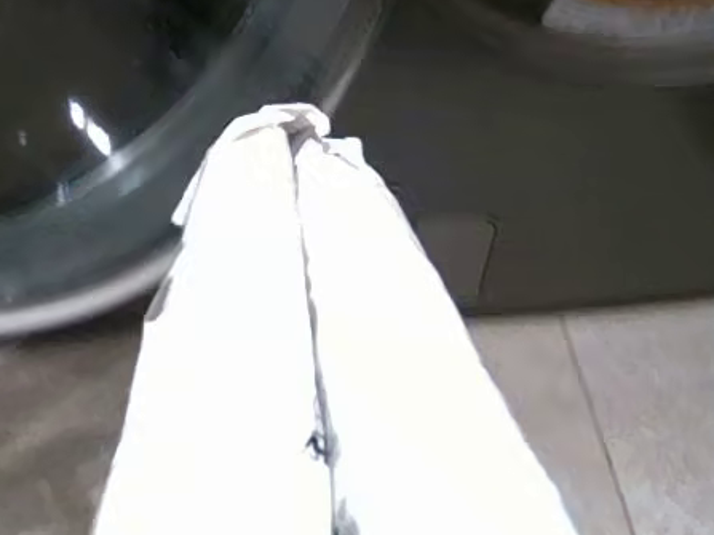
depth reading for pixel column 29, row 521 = 0.858 metres
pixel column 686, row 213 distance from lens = 0.953 metres
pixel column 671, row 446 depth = 0.957 metres
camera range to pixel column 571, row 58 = 0.785 metres
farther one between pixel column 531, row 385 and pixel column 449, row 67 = pixel column 531, row 385
